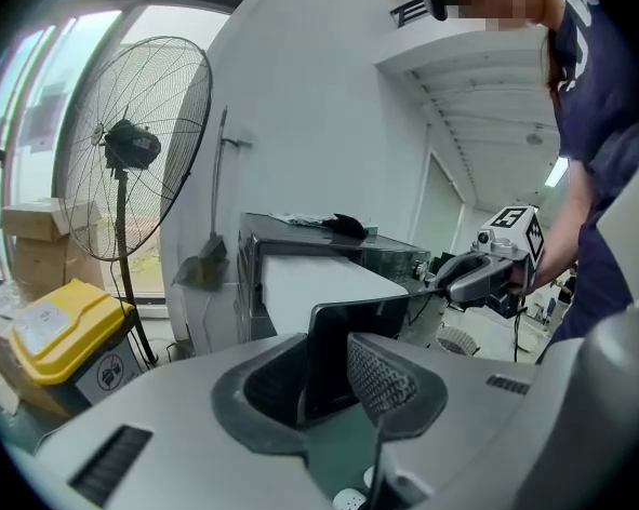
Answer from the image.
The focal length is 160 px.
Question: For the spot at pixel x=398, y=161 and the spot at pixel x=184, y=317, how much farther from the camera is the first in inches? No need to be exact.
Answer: The additional distance from the camera to the spot at pixel x=398, y=161, beyond the spot at pixel x=184, y=317, is 27in.

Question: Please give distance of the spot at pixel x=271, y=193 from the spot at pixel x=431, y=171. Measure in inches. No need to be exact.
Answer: Measured point to point, the spot at pixel x=271, y=193 and the spot at pixel x=431, y=171 are 106in apart.

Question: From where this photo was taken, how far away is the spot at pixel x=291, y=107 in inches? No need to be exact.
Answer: The estimated depth of the spot at pixel x=291, y=107 from the camera is 31in.

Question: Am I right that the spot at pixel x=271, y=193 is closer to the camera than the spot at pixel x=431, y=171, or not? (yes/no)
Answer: Yes

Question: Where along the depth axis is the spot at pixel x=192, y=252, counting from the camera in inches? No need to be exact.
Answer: From the lens, the spot at pixel x=192, y=252 is about 29in away.

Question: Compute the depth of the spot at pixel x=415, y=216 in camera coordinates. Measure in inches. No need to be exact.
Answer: The spot at pixel x=415, y=216 sits 77in from the camera.

